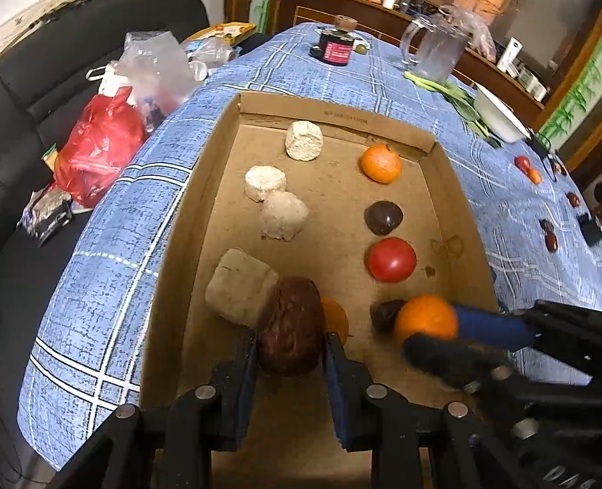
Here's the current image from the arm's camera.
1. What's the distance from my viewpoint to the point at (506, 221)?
Its depth is about 26.5 cm.
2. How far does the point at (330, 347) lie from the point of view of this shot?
Roughly 10.3 cm from the viewpoint.
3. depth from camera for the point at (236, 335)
The depth is 14.0 cm.
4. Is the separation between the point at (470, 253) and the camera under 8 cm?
no
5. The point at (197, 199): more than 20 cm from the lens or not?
no
